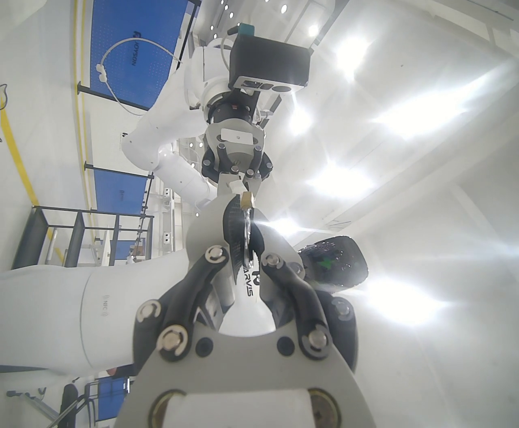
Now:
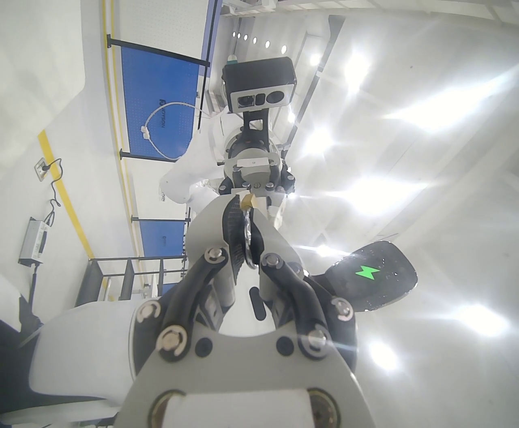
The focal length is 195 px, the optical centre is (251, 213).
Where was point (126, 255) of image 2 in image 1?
[76, 206]
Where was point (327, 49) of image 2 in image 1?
[328, 23]
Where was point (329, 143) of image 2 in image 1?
[309, 124]
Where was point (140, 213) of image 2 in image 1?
[96, 160]
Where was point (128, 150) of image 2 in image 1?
[88, 84]
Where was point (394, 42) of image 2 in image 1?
[393, 35]
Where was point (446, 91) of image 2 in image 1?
[427, 98]
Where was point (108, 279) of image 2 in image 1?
[54, 229]
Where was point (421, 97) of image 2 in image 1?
[402, 99]
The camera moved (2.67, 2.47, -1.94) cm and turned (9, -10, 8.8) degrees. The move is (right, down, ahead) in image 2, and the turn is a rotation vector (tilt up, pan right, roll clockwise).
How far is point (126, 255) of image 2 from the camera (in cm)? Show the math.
Match in image 1: (76, 206)
Lens distortion: too large to triangulate
Estimated depth ≈ 354.0 cm
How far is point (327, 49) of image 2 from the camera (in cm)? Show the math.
Match in image 1: (328, 23)
Lens distortion: too large to triangulate
Estimated depth ≈ 426.6 cm
